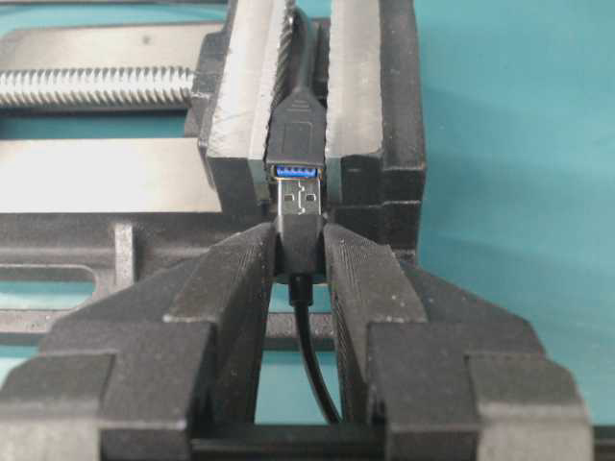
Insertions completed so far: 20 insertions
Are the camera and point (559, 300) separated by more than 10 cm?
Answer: Yes.
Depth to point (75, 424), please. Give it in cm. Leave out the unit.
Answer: 6.8
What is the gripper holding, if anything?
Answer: A USB plug with a cable
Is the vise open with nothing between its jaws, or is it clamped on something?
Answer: Clamped on something
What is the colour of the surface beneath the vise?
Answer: The surface beneath the vise is teal.
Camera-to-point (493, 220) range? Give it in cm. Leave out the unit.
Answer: 21.1
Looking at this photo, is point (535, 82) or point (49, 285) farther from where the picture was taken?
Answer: point (535, 82)
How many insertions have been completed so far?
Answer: A total of 20 insertions have been completed so far.
